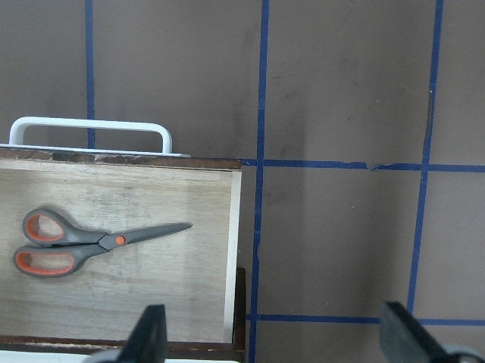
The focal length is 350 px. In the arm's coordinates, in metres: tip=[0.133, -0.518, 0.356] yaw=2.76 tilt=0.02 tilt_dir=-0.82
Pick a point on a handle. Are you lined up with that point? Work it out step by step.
Handle: pixel (34, 261)
Spot straight below the gripper: (258, 200)
Gap right in the picture ≈ -0.254 m
Gap up in the picture ≈ -0.047 m
Picture right, in the arm's axes = (cos(yaw), sin(yaw)) = (cos(2.76), sin(2.76)) = (-0.928, 0.372)
Picture up, in the arm's axes = (-sin(yaw), cos(yaw)) = (-0.372, -0.928)
Move = gap right · picture right + gap up · picture up = -0.254 · (-0.928, 0.372) + (-0.047) · (-0.372, -0.928) = (0.253, -0.051) m
Target = tip + move = (0.133, -0.518) + (0.253, -0.051) = (0.386, -0.569) m
Distance to move = √(0.253² + (-0.051)²) = 0.258 m
Lined up (within 0.02 m)? 0.258 ≥ 0.02, so no
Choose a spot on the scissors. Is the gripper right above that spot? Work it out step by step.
Scissors: pixel (66, 246)
Spot straight below the gripper: (258, 200)
Gap right in the picture ≈ -0.216 m
Gap up in the picture ≈ -0.029 m
Picture right, in the arm's axes = (cos(yaw), sin(yaw)) = (cos(2.76), sin(2.76)) = (-0.928, 0.372)
Picture up, in the arm's axes = (-sin(yaw), cos(yaw)) = (-0.372, -0.928)
Move = gap right · picture right + gap up · picture up = -0.216 · (-0.928, 0.372) + (-0.029) · (-0.372, -0.928) = (0.211, -0.053) m
Target = tip + move = (0.133, -0.518) + (0.211, -0.053) = (0.344, -0.571) m
Distance to move = √(0.211² + (-0.053)²) = 0.218 m
Lined up (within 0.02 m)? 0.218 ≥ 0.02, so no
